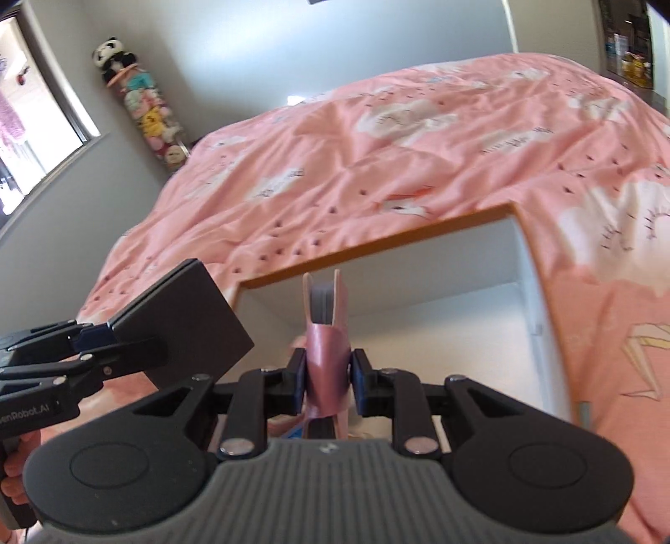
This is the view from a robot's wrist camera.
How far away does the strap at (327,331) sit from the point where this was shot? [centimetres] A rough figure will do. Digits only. 13
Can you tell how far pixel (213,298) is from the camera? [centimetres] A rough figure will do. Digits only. 19
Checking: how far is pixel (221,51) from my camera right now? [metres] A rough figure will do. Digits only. 1.58
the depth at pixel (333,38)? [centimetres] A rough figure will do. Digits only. 152
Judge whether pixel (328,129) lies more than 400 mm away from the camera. Yes
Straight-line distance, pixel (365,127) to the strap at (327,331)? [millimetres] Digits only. 683
